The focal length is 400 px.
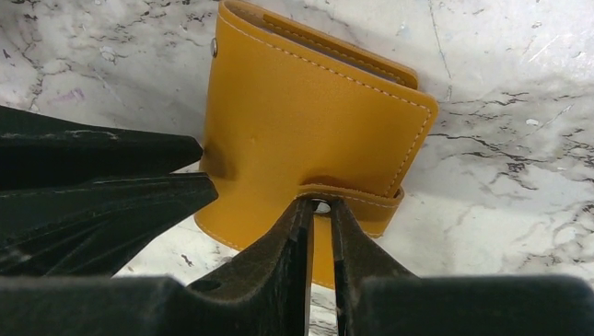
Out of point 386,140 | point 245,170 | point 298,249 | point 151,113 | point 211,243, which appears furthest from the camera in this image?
point 211,243

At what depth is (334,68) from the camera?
0.403ft

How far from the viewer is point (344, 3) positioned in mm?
126

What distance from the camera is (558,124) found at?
0.396 ft

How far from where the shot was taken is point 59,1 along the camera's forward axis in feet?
0.56

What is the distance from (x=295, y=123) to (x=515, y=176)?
8.1 centimetres

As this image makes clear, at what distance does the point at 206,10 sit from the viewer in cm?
14.7

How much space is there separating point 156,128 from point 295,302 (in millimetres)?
122

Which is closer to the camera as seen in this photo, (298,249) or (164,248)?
(298,249)

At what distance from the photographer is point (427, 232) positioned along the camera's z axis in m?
0.17

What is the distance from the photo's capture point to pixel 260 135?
146 millimetres

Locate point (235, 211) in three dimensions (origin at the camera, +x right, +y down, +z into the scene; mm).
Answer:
(-26, 18, 172)

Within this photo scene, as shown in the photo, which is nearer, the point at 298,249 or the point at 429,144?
the point at 298,249

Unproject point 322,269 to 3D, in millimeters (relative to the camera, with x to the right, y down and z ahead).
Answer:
(12, 44, 175)

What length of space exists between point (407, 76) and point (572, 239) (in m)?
0.09

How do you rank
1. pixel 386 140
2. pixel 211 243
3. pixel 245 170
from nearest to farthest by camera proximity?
pixel 386 140
pixel 245 170
pixel 211 243

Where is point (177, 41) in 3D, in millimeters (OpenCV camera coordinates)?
(-46, -49, 159)

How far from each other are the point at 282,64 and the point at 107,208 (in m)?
0.07

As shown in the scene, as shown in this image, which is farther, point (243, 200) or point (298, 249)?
point (243, 200)

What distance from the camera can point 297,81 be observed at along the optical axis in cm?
12.9

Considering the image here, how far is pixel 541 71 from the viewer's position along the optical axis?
11.4cm

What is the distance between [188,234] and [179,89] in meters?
0.09

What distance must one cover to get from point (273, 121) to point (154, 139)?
44mm
